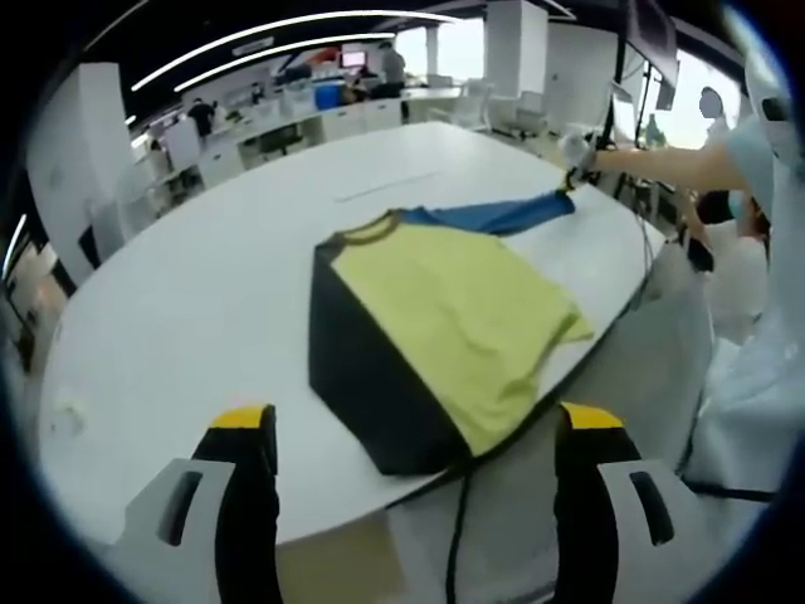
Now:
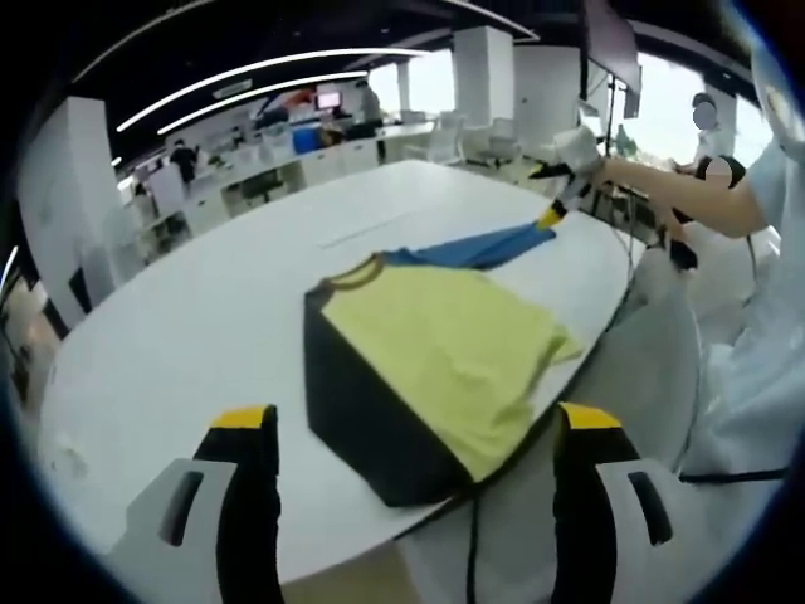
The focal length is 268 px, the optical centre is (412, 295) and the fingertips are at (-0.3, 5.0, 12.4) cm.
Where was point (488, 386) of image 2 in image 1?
[497, 358]
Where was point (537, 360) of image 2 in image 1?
[548, 336]
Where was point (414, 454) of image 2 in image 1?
[415, 421]
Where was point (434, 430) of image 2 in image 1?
[438, 399]
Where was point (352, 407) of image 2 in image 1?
[356, 366]
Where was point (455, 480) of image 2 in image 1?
[454, 451]
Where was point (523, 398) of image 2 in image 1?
[531, 374]
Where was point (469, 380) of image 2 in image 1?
[479, 349]
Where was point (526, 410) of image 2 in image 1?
[532, 387]
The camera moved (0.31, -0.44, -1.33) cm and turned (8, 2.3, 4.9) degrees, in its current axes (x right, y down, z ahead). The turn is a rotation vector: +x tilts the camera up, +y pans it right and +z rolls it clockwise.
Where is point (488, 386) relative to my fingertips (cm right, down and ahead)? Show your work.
In image 1: (497, 358)
Lens distortion: small
Corrected for the turn = (497, 358) rotated by (-8, -2.3, -4.9) degrees = (495, 391)
Parallax in x = 495 - 488 = 7 px, too small to triangulate
Depth by eye ≈ 31.1 cm
Right of the camera ≈ 9.5 cm
Down from the camera ≈ 11.5 cm
Offset = (right, down, depth) - fingertips = (9.5, 11.5, 31.1) - (-0.3, 5.0, 12.4) = (9.8, 6.5, 18.7) cm
Is that point where the fingertips would close? no
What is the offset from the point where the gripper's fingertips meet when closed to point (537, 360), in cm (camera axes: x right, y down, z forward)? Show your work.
In image 1: (548, 336)
Lens distortion: small
Corrected for the turn = (548, 336) rotated by (-8, -2.3, -4.9) degrees = (543, 363)
Parallax in x = 543 - 537 = 6 px, too small to triangulate
Depth by eye ≈ 31.7 cm
Right of the camera ≈ 16.4 cm
Down from the camera ≈ 8.6 cm
Offset = (right, down, depth) - fingertips = (16.4, 8.6, 31.7) - (-0.3, 5.0, 12.4) = (16.7, 3.6, 19.3) cm
Is that point where the fingertips would close? no
